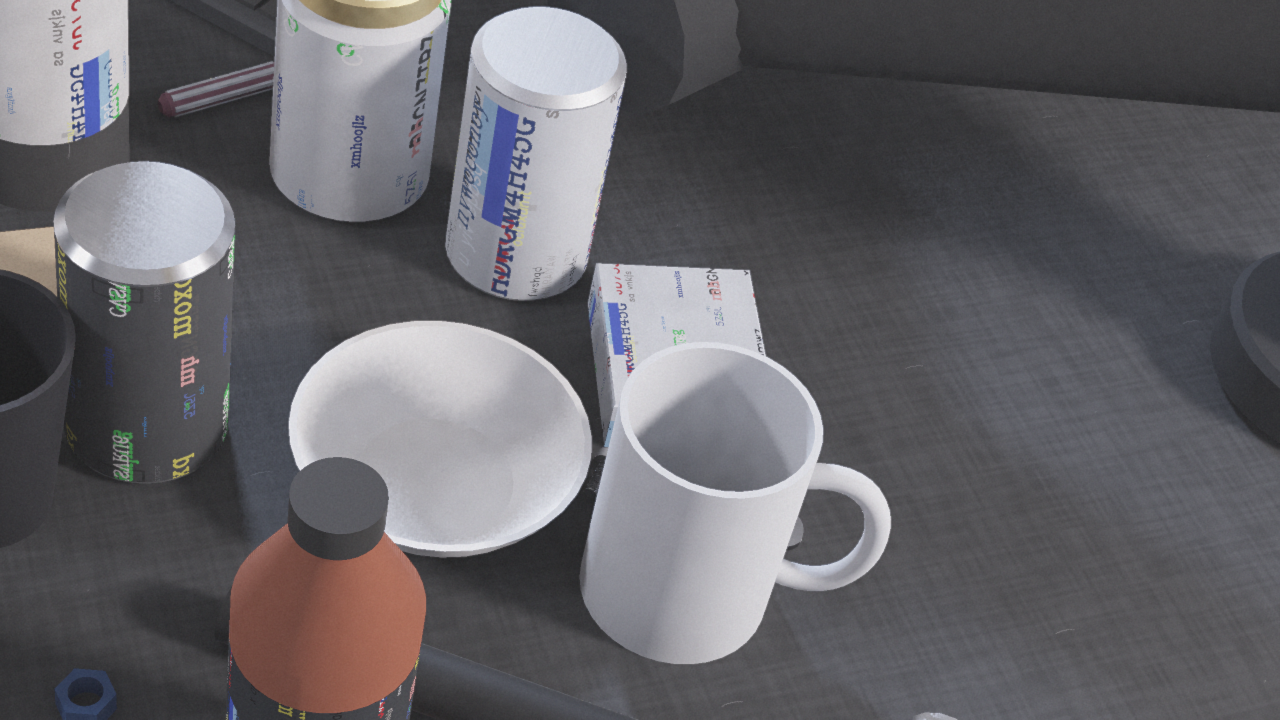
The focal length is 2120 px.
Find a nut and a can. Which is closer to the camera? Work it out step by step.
Nut: at (83, 685), depth: about 78.4 cm
Can: at (533, 152), depth: about 89.2 cm
Comparison: 78.4 < 89.2
Closer: nut
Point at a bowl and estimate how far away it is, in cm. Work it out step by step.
Location: (448, 432)
Edge pixels: (337, 346), (552, 518)
Apparent size = sqrt((552 - 337)^2 + (518 - 346)^2) = 275 px
Actual size: about 11.8 cm
Depth = focal length * actual size / apparent size = 2120 * 11.8 / 275 = 91.0 cm
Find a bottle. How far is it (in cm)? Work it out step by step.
Location: (326, 608)
Edge pixels: (232, 586), (424, 594)
Apparent size = sqrt((424 - 232)^2 + (594 - 586)^2) = 192 px
Actual size: about 6.1 cm
Depth = focal length * actual size / apparent size = 2120 * 6.1 / 192 = 67.4 cm
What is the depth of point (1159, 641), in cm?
88.8
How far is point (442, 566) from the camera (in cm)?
85.4
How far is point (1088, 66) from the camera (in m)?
0.881
